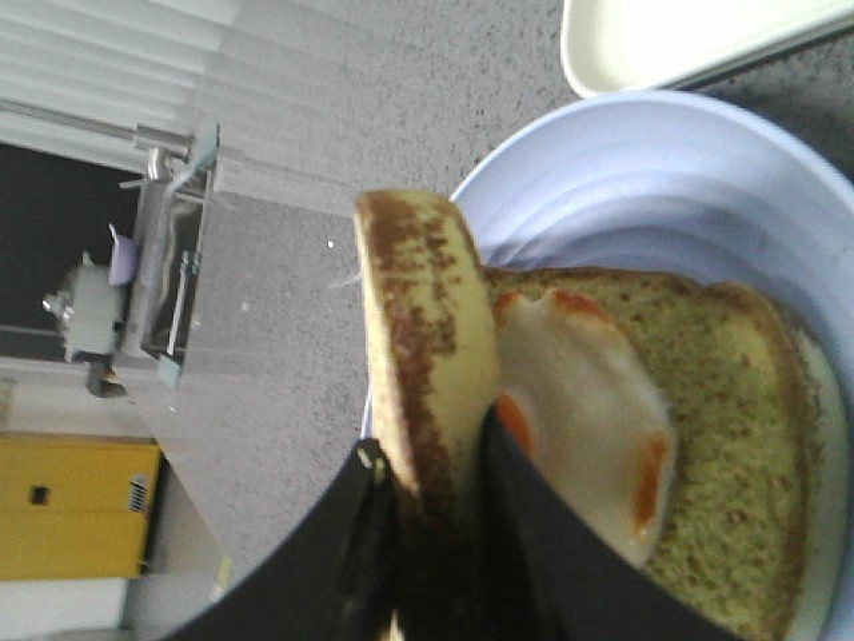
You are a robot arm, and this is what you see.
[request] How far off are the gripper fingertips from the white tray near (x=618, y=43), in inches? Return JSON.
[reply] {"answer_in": 6.6}
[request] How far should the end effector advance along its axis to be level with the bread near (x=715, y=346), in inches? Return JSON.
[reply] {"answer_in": 1.4}
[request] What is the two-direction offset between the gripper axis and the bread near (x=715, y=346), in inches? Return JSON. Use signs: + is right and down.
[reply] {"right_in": 2.4, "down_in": -0.4}
